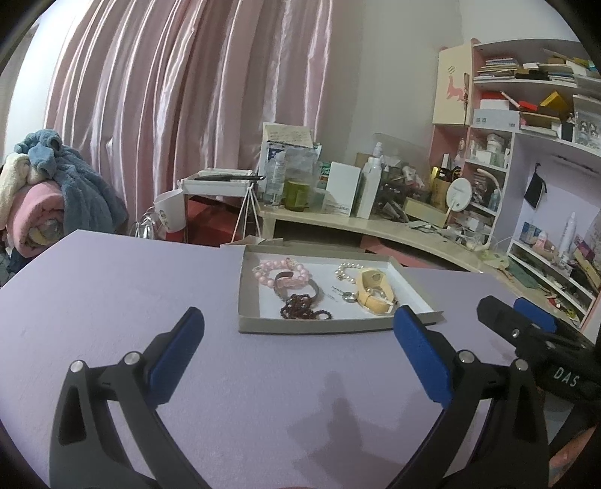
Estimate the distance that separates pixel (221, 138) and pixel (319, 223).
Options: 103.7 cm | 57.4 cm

57.4 cm

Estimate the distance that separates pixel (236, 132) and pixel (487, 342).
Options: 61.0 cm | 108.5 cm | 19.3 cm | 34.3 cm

108.5 cm

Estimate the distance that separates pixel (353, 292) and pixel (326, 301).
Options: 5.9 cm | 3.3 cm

5.9 cm

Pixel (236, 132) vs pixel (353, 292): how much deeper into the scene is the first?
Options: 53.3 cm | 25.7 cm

53.3 cm

